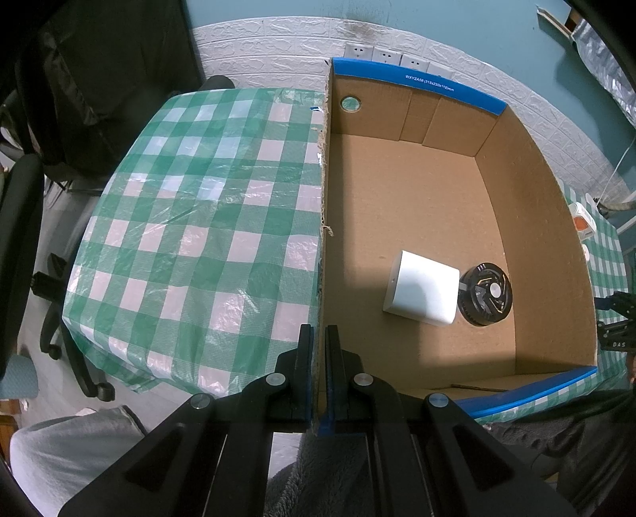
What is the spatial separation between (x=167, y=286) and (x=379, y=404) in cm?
23.1

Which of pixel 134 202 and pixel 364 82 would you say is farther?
pixel 134 202

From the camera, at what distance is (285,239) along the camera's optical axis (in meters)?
0.246

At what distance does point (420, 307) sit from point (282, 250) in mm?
140

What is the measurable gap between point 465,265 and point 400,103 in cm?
20.0

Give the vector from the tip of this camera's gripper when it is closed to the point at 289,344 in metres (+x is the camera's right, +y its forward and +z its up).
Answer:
(-0.022, 0.074, -0.032)

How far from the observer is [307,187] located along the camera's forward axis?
27.0 cm

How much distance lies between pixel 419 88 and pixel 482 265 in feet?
0.674

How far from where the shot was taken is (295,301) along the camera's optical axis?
0.222m

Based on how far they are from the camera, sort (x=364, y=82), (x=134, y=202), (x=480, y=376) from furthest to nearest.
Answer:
(x=134, y=202)
(x=364, y=82)
(x=480, y=376)

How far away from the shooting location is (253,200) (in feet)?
0.855

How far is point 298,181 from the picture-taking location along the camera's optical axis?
272 millimetres

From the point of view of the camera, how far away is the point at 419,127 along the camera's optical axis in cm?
25.6

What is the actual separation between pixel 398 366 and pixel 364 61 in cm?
30.2

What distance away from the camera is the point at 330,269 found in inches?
8.62

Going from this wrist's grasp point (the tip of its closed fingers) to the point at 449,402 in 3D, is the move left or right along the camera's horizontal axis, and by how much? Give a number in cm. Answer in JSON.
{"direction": "right", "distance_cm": 4.5}

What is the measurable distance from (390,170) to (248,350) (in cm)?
24.6

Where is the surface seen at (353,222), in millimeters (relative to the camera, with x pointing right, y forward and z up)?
(38, 237, 45)

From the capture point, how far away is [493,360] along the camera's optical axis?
7.40 inches

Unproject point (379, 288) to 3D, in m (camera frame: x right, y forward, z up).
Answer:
(0.057, 0.213, -0.018)

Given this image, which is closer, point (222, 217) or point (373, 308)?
point (373, 308)

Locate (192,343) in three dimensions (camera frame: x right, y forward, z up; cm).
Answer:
(-11.3, 19.6, -6.9)

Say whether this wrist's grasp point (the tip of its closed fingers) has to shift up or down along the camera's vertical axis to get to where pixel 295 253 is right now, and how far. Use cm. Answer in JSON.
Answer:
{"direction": "up", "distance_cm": 4.9}

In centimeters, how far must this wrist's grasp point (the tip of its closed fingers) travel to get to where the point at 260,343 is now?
9.2

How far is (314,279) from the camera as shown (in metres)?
0.232

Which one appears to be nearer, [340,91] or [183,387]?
[183,387]

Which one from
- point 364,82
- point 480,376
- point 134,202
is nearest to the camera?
point 480,376
